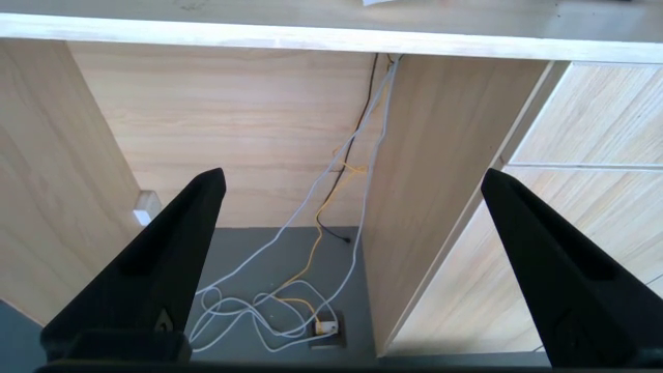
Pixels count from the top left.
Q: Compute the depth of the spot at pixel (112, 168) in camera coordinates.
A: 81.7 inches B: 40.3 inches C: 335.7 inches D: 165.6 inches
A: B
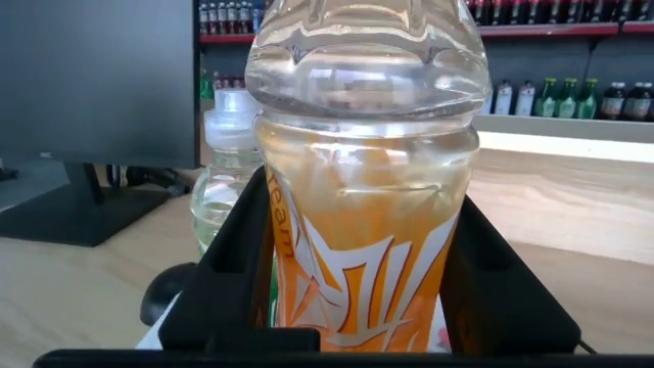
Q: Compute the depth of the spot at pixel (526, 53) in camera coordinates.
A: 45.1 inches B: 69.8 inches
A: B
